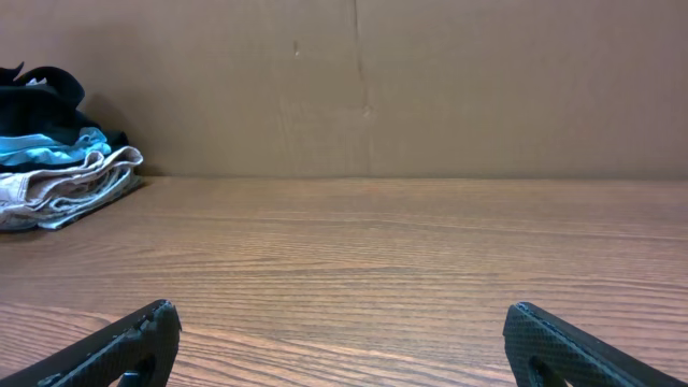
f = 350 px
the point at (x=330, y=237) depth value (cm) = 47.8
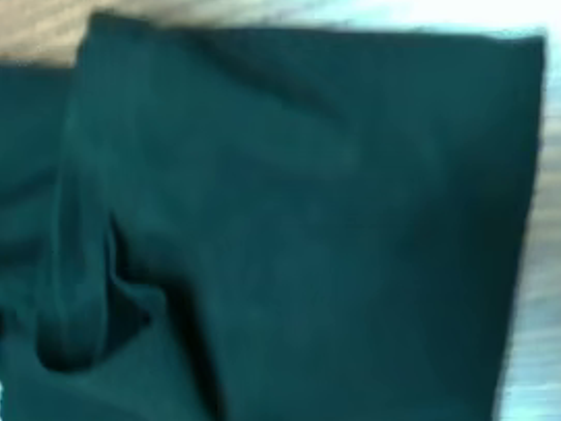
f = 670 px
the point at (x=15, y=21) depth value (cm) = 30.2
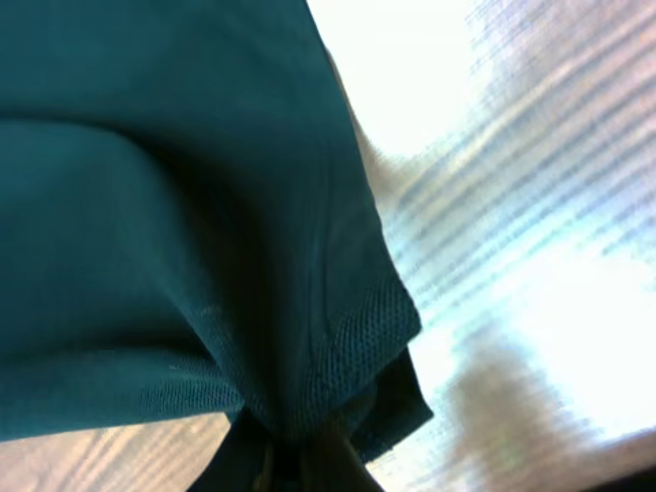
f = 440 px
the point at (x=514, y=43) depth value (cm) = 20.0
